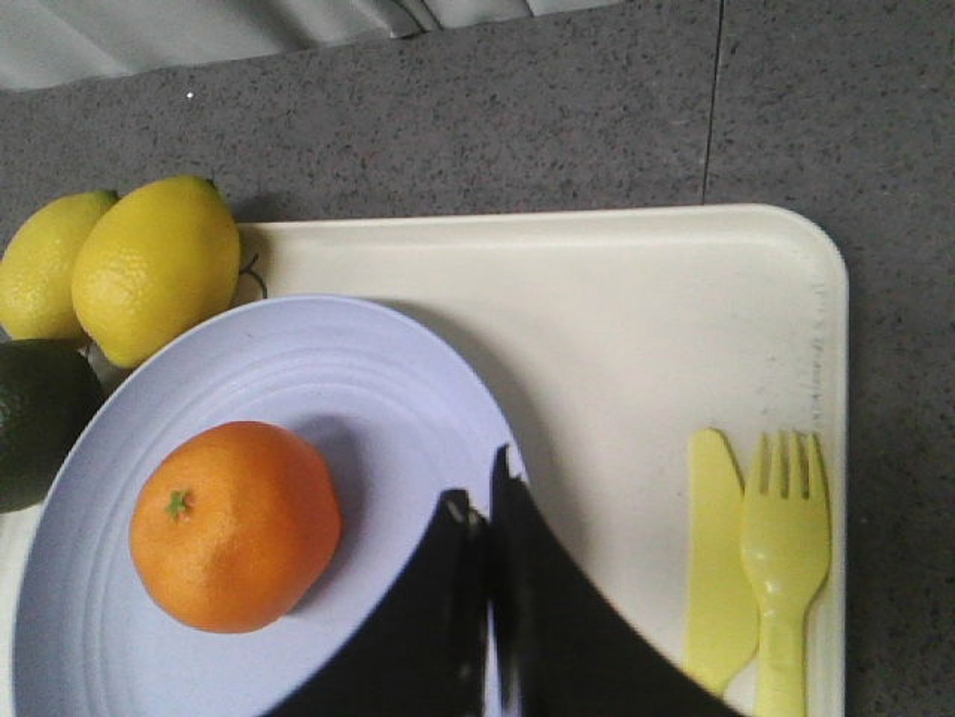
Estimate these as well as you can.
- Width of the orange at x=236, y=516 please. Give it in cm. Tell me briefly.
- The orange at x=236, y=516 is roughly 6.6cm across.
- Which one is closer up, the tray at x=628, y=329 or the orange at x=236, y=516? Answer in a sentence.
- Between the tray at x=628, y=329 and the orange at x=236, y=516, the one more in the foreground is the orange.
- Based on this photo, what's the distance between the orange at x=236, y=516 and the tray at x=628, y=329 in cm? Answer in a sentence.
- Taking depth into account, the orange at x=236, y=516 and the tray at x=628, y=329 are 15.2cm apart.
